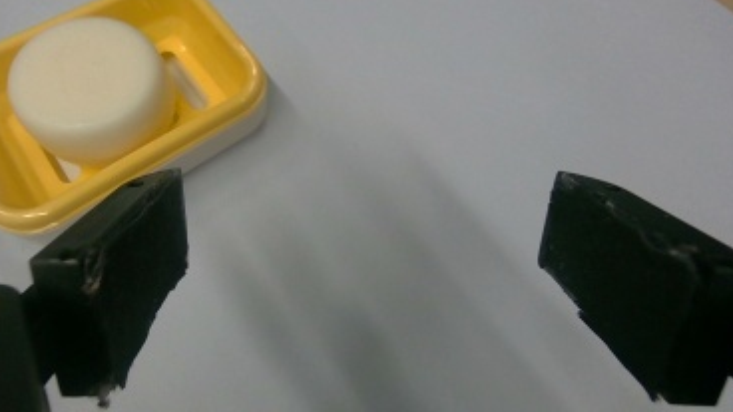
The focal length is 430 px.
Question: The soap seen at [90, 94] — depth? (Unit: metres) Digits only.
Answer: 0.176

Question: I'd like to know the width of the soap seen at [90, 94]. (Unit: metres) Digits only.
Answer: 0.062

